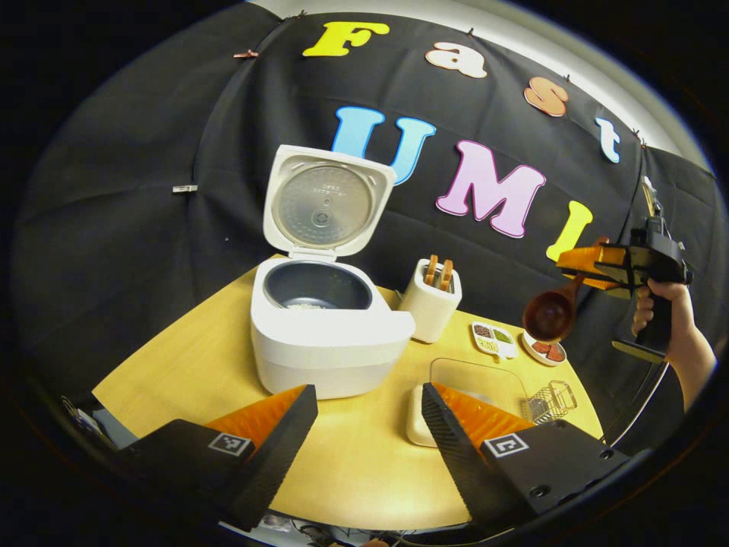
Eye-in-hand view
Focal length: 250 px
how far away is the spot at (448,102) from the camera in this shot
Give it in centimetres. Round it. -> That's 58 centimetres.
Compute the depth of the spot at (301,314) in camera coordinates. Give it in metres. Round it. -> Roughly 0.28 metres from the viewpoint.
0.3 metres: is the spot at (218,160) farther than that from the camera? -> Yes.
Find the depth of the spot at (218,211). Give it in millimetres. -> The spot at (218,211) sits about 769 millimetres away.
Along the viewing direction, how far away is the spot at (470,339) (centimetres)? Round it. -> The camera is 64 centimetres from the spot at (470,339).
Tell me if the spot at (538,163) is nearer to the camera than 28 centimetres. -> No.
